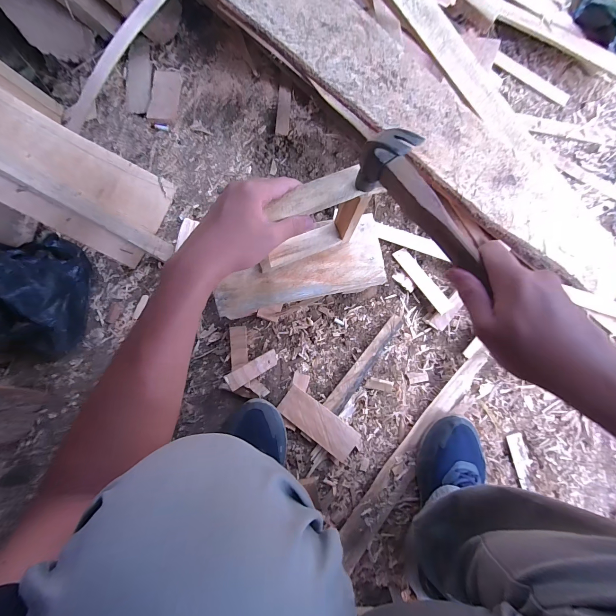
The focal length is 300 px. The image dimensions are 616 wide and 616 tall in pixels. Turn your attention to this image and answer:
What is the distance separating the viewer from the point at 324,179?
13.03 inches

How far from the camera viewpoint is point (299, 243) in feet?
1.509

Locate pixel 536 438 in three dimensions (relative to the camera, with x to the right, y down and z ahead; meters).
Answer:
(0.427, 0.243, 0.554)

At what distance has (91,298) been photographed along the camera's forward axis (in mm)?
567

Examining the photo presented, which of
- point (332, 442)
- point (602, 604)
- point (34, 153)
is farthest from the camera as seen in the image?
point (332, 442)

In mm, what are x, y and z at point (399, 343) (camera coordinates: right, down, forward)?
(179, 70, 579)

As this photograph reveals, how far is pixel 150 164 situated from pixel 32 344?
0.411 m

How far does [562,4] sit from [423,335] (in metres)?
0.699

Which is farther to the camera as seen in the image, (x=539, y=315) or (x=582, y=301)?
(x=582, y=301)

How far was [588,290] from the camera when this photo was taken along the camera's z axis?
57.7cm

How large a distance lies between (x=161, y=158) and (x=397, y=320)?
0.578m

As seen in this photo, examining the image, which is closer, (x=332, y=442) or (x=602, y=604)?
(x=602, y=604)

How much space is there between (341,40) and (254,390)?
0.608m

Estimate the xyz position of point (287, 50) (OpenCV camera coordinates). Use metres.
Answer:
(-0.033, -0.420, 0.485)

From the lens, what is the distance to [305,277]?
467 millimetres

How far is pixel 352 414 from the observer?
561mm

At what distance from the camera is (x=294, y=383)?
56.2 centimetres

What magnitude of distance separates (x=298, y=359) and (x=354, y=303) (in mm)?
154

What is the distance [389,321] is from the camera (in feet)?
1.884

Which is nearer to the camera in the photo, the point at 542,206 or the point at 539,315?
the point at 539,315

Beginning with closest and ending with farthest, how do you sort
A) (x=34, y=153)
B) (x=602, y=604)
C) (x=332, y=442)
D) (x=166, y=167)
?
(x=602, y=604) < (x=34, y=153) < (x=332, y=442) < (x=166, y=167)

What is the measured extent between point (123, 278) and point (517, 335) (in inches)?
24.78

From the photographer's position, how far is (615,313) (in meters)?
0.588
